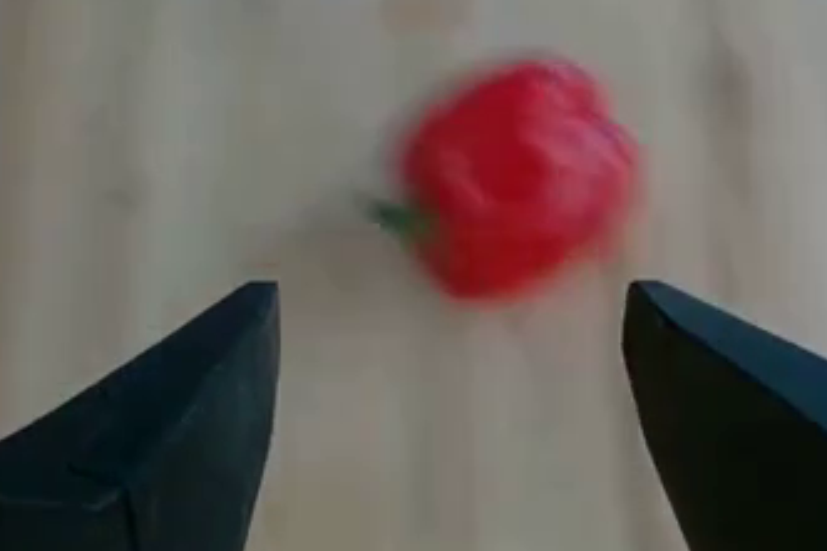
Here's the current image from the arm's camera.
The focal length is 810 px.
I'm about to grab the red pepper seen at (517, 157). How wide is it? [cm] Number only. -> 8
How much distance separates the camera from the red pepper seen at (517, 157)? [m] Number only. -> 0.25
